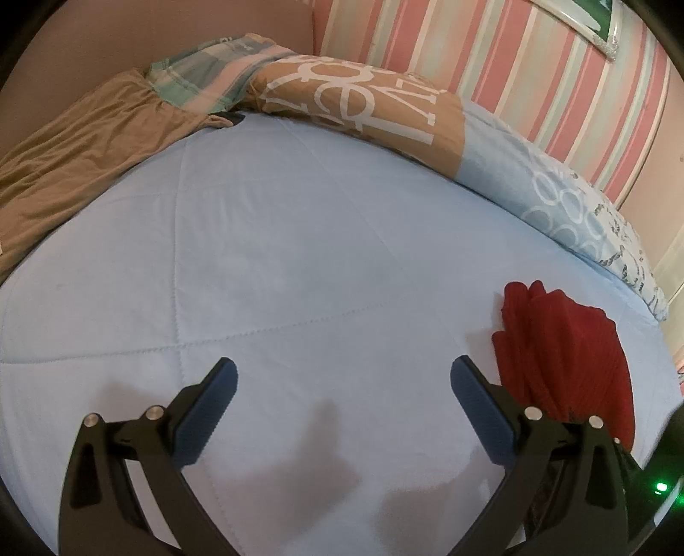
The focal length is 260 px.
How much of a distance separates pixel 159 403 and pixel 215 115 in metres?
0.653

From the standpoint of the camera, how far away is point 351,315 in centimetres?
24.2

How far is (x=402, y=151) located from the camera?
0.553m

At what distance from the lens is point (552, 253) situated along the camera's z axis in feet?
1.518

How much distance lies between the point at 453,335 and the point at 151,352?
0.924ft

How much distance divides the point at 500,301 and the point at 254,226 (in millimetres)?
328

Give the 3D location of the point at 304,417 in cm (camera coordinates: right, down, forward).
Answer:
(-2.7, 9.8, 16.9)

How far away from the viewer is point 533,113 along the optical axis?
0.954 metres

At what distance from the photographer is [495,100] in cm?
101.2

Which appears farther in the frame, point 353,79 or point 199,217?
point 353,79

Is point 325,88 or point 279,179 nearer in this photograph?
point 279,179

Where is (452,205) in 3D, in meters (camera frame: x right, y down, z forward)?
(0.209, -0.144, 0.456)

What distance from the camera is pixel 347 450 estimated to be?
0.158 meters

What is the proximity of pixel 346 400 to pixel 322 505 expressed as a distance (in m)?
0.084

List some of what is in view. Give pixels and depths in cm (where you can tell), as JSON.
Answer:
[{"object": "pink striped wall", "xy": [534, 85]}, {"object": "checked green-pink cloth", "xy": [213, 68]}, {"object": "long tan-and-blue pillow", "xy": [384, 102], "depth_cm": 48.9}, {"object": "tan garment", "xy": [77, 153]}]

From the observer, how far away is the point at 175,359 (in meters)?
0.170

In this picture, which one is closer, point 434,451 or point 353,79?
point 434,451

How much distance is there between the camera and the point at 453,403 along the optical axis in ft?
0.652
